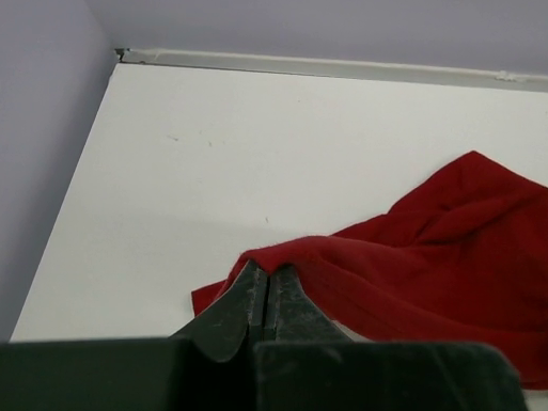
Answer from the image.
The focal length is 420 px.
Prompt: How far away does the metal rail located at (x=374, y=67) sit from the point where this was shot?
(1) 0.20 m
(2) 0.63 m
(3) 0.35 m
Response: 2

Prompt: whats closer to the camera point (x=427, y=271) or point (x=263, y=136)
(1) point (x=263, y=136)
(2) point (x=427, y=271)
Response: 2

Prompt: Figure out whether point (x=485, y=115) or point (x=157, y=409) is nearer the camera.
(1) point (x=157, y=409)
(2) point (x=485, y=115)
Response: 1

